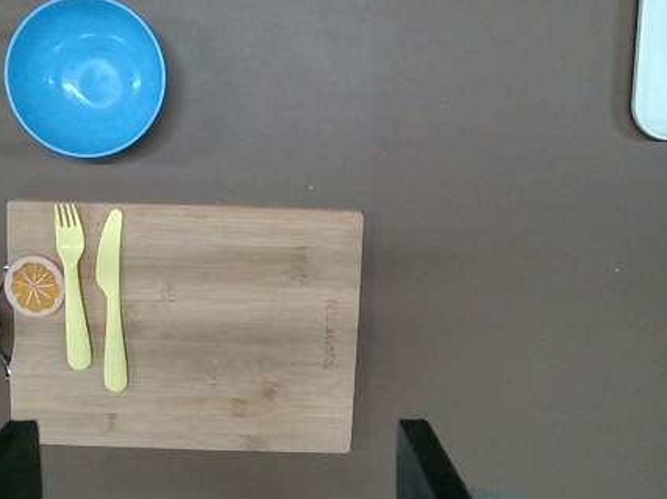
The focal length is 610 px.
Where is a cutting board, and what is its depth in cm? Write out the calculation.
Pixel: (241, 298)
Edge pixels: (15, 321), (357, 332)
Size in pixels = √((357 − 15)² + (332 − 321)²) = 342 px
Actual size ≈ 32.3 cm
Depth = focal length × actual size / size in pixels = 610 × 32.3 / 342 = 57.6 cm
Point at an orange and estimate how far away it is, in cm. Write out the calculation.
Pixel: (32, 284)
Edge pixels: (34, 256), (34, 315)
Size in pixels = 315 − 256 = 59 px
Actual size ≈ 5.6 cm
Depth = focal length × actual size / size in pixels = 610 × 5.6 / 59 = 57.9 cm
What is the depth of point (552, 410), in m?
0.59
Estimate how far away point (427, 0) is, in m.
0.55
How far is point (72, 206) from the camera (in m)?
0.55
